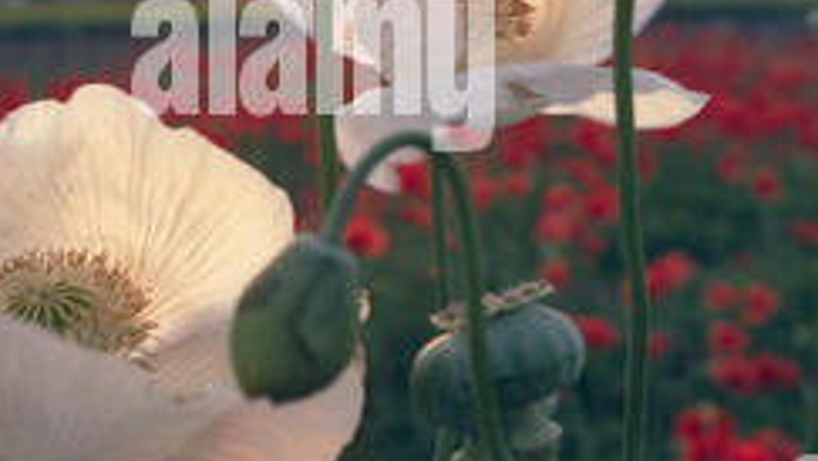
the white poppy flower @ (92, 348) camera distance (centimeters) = 49.9
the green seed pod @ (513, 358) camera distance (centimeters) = 46.3
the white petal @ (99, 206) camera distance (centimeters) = 52.5
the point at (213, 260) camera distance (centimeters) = 51.0
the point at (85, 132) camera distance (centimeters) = 51.7
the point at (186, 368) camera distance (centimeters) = 50.7
